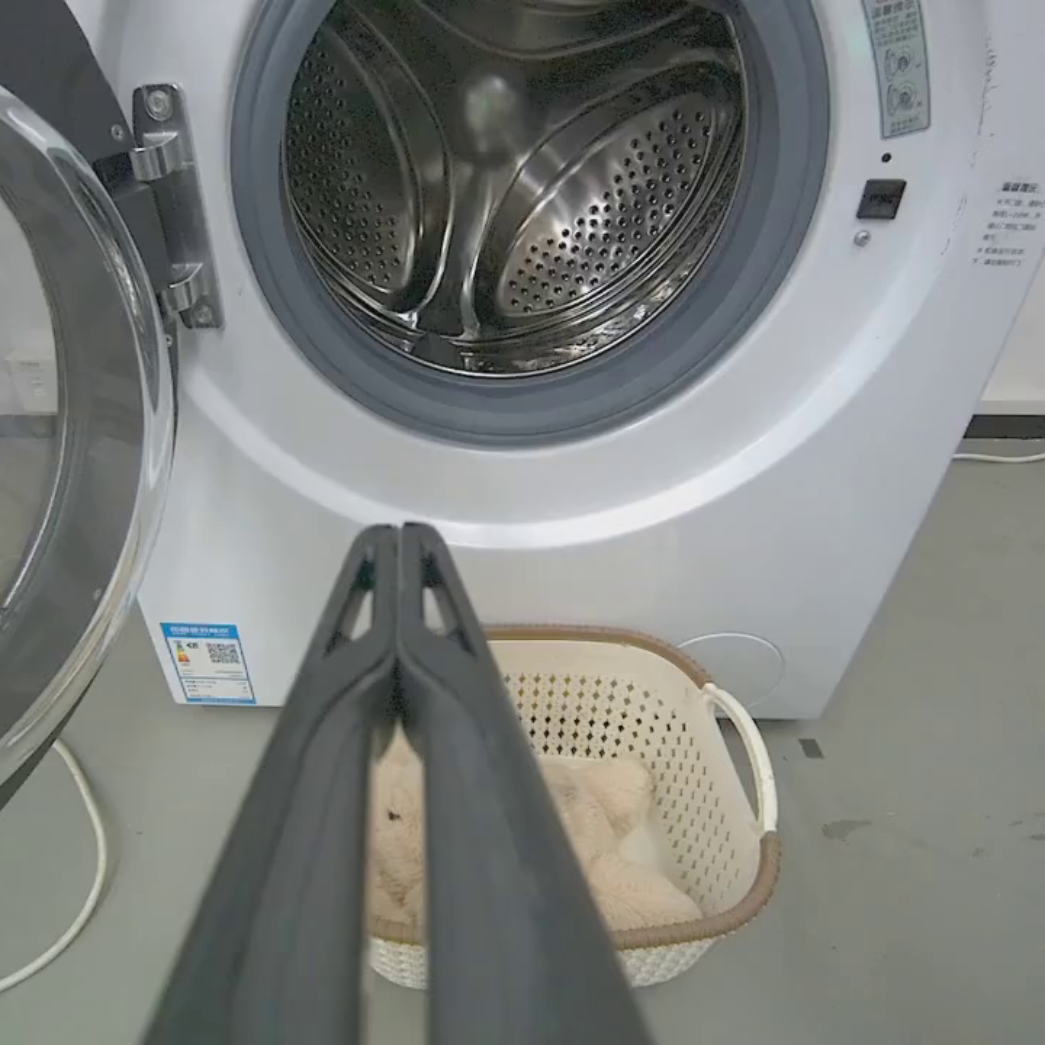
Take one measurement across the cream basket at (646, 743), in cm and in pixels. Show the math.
Actual size ~ 23.2 cm
Opposite edges: (600, 630), (726, 934)
Size in pixels = sqrt((726 - 600)**2 + (934 - 630)**2) = 329 px
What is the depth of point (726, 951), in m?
0.52
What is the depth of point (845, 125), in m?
0.37
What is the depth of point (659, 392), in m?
0.47
